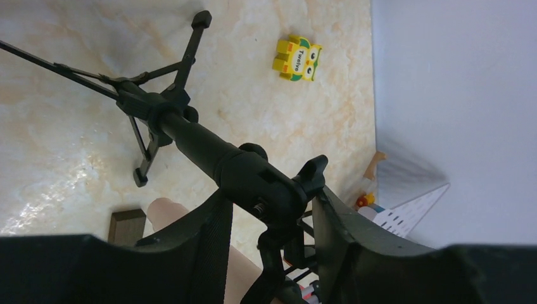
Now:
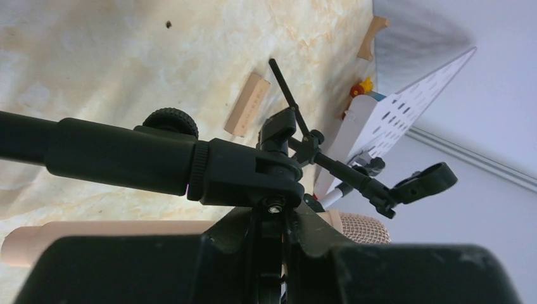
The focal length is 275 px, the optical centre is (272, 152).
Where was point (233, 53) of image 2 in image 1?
[288, 171]
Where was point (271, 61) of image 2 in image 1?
hidden
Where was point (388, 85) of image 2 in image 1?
[387, 199]
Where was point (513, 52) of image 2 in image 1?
[475, 191]
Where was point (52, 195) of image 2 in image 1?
hidden
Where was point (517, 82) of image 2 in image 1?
[483, 212]
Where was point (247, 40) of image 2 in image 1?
[297, 164]
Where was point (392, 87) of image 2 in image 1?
[390, 201]
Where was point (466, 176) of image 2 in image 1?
hidden
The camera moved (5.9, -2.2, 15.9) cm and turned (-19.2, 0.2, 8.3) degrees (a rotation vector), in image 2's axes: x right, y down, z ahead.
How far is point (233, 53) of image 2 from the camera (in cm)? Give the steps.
Match in image 1: (288, 171)
Lens distortion: small
With the camera's turn undone = (288, 171) rotated by (19.2, -0.2, -8.3) degrees = (283, 75)
Parallax in x = 283 - 233 = 50 px
Pixels from centre = 283 - 272 = 11 px
Depth = (focal length * move right - pixels from centre * move ahead) / parallax = (275 * 5.9 - 11 * 15.9) / 50 = (1622.5 - 174.9) / 50 = 1447.6 / 50 = 29.0 cm
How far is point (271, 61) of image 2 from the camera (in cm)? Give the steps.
Match in image 1: hidden, so can't triangulate
Depth by eye ~ 33.1 cm
